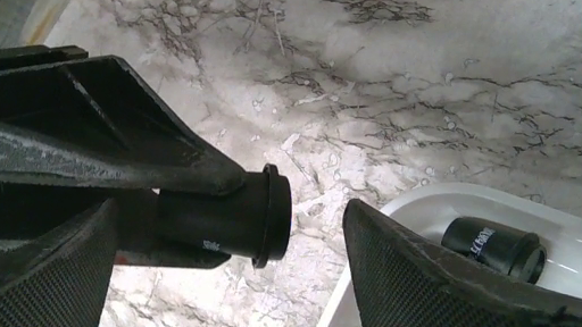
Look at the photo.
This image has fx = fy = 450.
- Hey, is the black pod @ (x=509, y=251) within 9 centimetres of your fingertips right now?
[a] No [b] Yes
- a
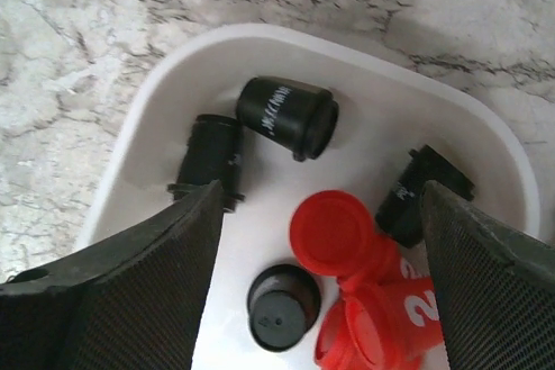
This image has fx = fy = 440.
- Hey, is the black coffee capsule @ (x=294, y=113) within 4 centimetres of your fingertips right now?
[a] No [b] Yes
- a
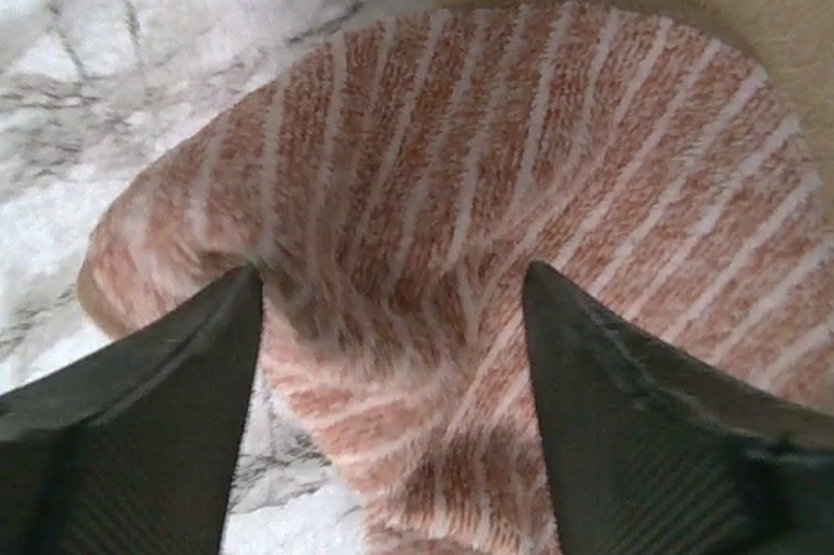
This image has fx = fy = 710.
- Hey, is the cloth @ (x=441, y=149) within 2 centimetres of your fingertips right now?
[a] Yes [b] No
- b
